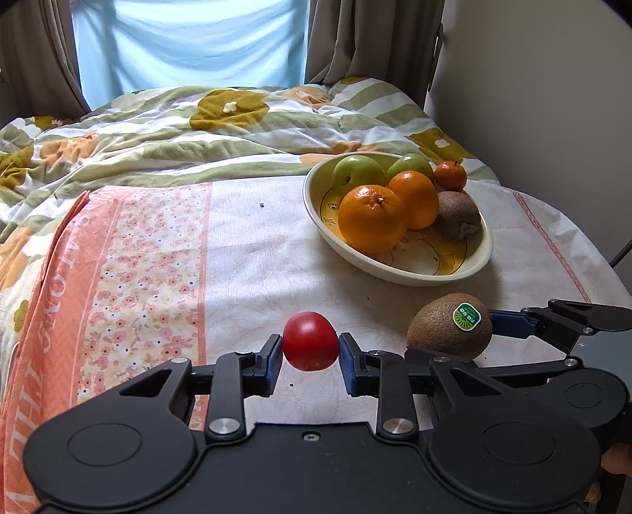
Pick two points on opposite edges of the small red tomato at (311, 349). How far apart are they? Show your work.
Physical span ≈ 3.1 cm
Opposite edges: (311, 311), (311, 371)
Apparent span = 371 − 311 = 60 px
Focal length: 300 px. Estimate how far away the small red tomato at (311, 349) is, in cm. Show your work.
Distance from the camera = focal length × physical span ÷ apparent span = 300 × 3.1 ÷ 60 = 15.5 cm
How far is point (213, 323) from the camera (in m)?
0.211
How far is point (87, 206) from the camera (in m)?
0.277
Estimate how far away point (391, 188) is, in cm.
26.7
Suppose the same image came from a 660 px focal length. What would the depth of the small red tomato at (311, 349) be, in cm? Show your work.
Distance from the camera = focal length × physical span ÷ apparent span = 660 × 3.1 ÷ 60 = 34.1 cm
